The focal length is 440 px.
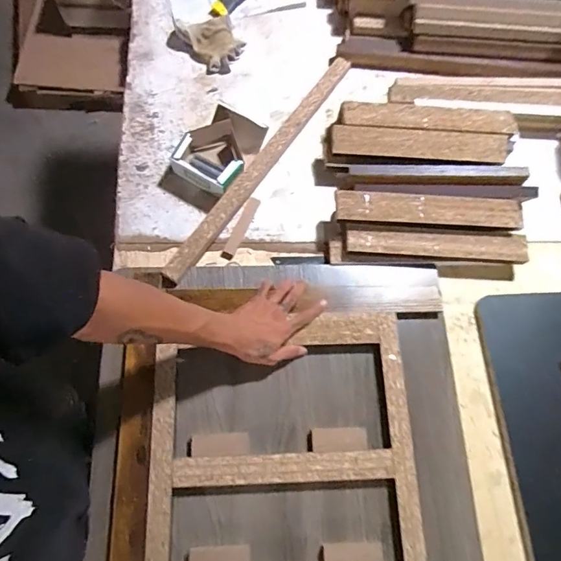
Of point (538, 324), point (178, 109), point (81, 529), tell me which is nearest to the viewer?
point (81, 529)

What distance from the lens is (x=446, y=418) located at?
680 mm

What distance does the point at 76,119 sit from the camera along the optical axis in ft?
5.293

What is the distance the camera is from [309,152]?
2.639ft

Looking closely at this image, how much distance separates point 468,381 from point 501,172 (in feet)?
1.159

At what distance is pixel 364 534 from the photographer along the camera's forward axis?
0.610 m

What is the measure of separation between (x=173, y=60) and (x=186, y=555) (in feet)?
2.701

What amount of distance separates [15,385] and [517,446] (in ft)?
2.296

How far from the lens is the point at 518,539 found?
2.080 ft

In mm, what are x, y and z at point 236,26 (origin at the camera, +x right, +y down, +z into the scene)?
(-82, -477, 831)

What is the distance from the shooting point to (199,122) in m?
0.805

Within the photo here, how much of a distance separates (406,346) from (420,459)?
0.168 m

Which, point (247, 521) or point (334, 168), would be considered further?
point (334, 168)

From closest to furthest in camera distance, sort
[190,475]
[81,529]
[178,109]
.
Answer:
1. [81,529]
2. [190,475]
3. [178,109]

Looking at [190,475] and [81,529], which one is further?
[190,475]

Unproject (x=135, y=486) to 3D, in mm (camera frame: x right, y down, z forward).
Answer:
(-197, 279, 598)

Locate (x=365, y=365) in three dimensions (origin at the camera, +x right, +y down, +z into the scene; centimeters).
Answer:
(12.8, 12.8, 67.1)

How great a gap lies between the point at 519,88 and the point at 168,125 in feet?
2.179

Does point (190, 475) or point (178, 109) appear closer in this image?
point (190, 475)

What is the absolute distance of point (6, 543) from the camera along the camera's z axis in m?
0.288

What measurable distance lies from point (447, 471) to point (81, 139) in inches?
64.50

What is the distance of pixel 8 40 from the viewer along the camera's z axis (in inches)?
57.26

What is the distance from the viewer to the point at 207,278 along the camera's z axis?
2.346ft
